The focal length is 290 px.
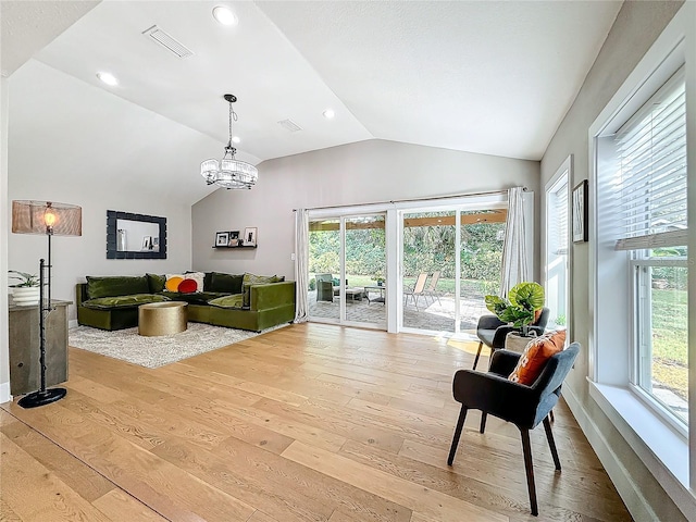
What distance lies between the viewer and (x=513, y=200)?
3756 mm

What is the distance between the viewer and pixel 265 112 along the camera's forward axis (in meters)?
3.88

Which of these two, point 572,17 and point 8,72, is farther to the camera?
point 8,72

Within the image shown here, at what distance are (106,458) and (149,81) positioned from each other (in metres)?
3.67

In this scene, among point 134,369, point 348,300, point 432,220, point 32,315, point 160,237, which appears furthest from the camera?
point 160,237

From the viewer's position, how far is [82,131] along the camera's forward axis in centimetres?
407

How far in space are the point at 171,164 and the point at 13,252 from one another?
2.64 metres

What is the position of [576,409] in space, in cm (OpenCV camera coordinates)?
(168, 109, 211)

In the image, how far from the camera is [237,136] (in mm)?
4805

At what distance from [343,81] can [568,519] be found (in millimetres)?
3523

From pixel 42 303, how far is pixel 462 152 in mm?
4938

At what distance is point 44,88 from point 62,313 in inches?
107

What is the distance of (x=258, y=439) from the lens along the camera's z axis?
1886 mm

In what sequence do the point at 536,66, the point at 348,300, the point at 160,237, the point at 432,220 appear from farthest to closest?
the point at 160,237, the point at 348,300, the point at 432,220, the point at 536,66

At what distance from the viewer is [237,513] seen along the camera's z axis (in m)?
1.34

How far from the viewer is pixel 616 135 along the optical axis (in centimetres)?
171

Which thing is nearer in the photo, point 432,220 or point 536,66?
point 536,66

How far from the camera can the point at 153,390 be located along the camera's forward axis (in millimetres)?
2559

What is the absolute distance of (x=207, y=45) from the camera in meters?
2.59

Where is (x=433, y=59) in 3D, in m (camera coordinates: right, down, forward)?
(0.63, -1.48, 2.12)

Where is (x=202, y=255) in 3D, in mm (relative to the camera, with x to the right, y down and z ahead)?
(-3400, -140, 6742)

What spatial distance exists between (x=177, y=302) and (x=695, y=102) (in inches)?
224

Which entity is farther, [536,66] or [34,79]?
[34,79]
